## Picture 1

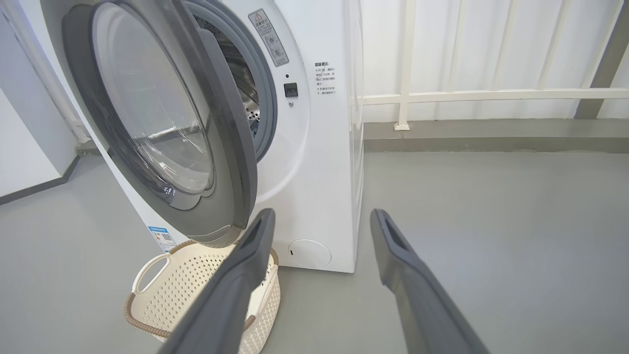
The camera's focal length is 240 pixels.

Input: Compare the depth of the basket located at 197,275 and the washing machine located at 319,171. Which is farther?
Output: The basket.
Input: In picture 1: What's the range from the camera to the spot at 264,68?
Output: 14.7 in.
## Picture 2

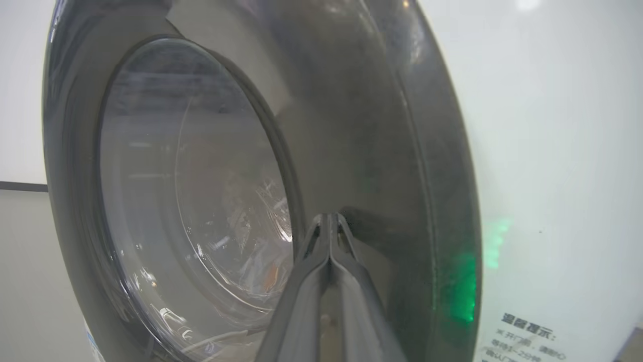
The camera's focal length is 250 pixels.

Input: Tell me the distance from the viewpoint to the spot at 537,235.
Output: 3.5 in.
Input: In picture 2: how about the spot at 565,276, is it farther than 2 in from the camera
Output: Yes.
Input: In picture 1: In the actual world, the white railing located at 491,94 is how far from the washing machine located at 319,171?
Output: 38.8 in.
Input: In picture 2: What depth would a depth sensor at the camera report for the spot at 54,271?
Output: 11.8 in.
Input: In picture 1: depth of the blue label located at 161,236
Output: 25.6 in.
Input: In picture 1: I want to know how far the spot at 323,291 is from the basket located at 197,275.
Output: 12.4 in.
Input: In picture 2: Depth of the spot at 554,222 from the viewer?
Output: 3.3 in.
